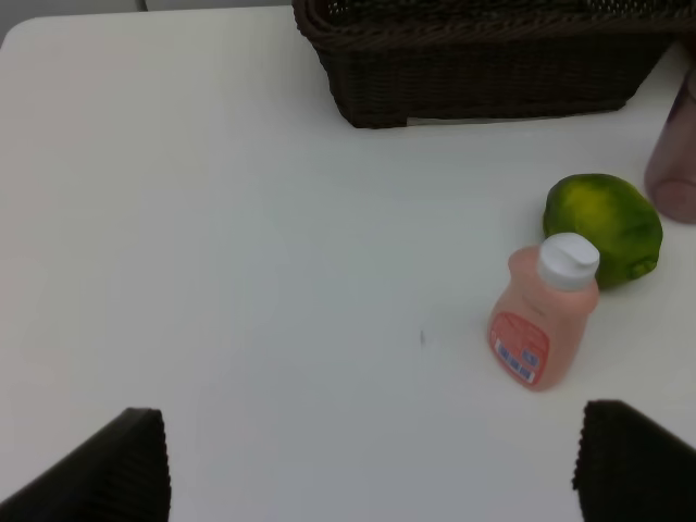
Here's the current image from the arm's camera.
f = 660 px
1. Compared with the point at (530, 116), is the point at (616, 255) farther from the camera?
No.
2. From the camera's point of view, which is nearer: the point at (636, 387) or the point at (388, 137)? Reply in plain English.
Weighing the point at (636, 387) against the point at (388, 137) for camera distance, the nearer is the point at (636, 387).
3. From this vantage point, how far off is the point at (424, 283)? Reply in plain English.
The estimated depth of the point at (424, 283) from the camera is 43.9cm.
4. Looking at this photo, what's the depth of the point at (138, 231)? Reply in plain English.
From the lens, the point at (138, 231) is about 47.4cm away.
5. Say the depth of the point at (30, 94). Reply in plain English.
The camera's distance to the point at (30, 94) comes out to 56.4cm.
